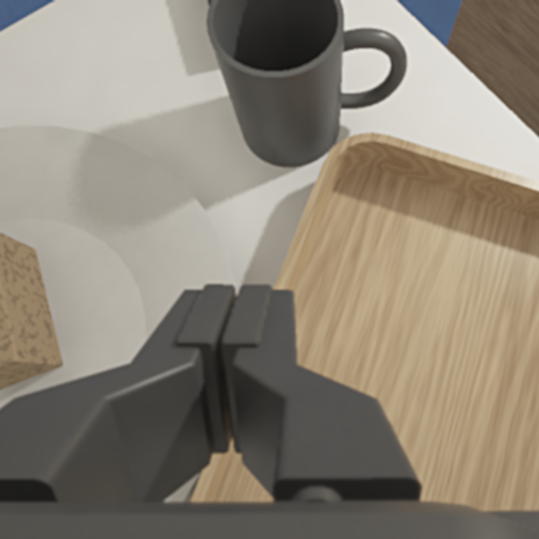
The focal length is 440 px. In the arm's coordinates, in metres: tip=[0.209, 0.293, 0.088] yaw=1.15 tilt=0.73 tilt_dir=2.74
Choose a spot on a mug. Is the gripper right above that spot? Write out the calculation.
Mug: at (302, 97)
Spot straight below the gripper: (296, 369)
Offset right in the image ≈ 0.004 m
Offset up in the image ≈ 0.130 m
Image right, in the arm's axes = (cos(yaw), sin(yaw)) = (cos(1.15), sin(1.15)) = (0.408, 0.913)
Image up, in the arm's axes = (-sin(yaw), cos(yaw)) = (-0.913, 0.408)
Move = offset right · image right + offset up · image up = 0.004 · (0.408, 0.913) + 0.130 · (-0.913, 0.408) = (-0.117, 0.057) m
New position = tip + move = (0.209, 0.293) + (-0.117, 0.057) = (0.092, 0.350) m
Distance to move = √((-0.117)² + 0.057²) = 0.130 m
Lined up (within 0.02 m)? 0.130 ≥ 0.02, so no
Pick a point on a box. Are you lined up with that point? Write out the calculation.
Box: at (9, 313)
Spot straight below the gripper: (296, 369)
Offset right in the image ≈ -0.140 m
Offset up in the image ≈ 0.025 m
Image right, in the arm's axes = (cos(yaw), sin(yaw)) = (cos(1.15), sin(1.15)) = (0.408, 0.913)
Image up, in the arm's axes = (-sin(yaw), cos(yaw)) = (-0.913, 0.408)
Move = offset right · image right + offset up · image up = -0.140 · (0.408, 0.913) + 0.025 · (-0.913, 0.408) = (-0.080, -0.118) m
New position = tip + move = (0.209, 0.293) + (-0.080, -0.118) = (0.129, 0.175) m
Distance to move = √((-0.080)² + (-0.118)²) = 0.143 m
Lined up (within 0.02 m)? 0.143 ≥ 0.02, so no
